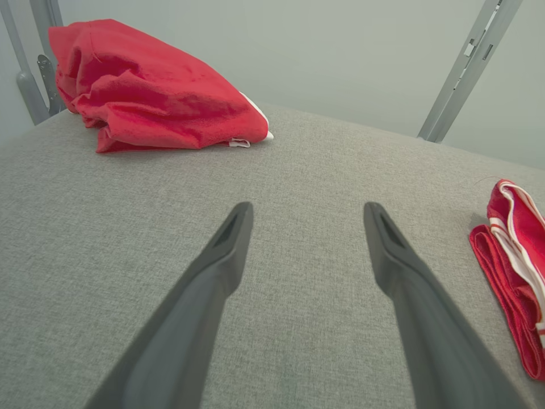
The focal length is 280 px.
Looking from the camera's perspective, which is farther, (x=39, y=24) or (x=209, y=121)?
(x=39, y=24)

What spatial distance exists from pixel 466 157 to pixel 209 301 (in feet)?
1.523

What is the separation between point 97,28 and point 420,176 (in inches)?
14.75

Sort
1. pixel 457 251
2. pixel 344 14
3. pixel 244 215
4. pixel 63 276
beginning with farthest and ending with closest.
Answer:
pixel 344 14 > pixel 457 251 > pixel 63 276 > pixel 244 215

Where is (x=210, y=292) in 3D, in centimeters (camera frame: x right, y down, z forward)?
(-1.6, 2.2, 7.3)

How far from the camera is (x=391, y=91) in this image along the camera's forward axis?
66.8cm

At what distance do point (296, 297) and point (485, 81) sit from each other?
75.8cm

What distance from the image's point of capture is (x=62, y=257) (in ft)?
0.655

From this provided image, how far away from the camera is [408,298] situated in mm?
68

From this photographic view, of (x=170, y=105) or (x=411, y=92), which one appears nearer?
(x=170, y=105)

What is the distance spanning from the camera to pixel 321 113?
0.734 metres

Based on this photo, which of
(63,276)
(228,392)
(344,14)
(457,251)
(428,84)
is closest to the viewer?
(228,392)

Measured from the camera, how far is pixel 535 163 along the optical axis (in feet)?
2.352

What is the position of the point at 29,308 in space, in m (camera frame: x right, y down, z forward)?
(-0.146, 0.062, 0.175)

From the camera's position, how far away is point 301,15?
59.6 cm

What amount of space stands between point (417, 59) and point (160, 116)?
0.626 metres

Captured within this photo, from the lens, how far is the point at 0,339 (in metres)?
0.162

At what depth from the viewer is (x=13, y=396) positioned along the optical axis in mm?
147

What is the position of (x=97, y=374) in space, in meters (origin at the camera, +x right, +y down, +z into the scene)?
(-0.094, 0.092, 0.156)

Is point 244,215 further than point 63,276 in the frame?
No

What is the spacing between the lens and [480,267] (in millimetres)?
226

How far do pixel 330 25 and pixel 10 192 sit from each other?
25.10 inches

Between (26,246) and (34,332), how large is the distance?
0.217ft
